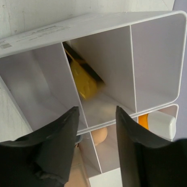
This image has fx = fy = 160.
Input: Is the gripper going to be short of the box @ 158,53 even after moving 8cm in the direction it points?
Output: No
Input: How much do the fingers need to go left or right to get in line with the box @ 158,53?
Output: Right by 6.4cm
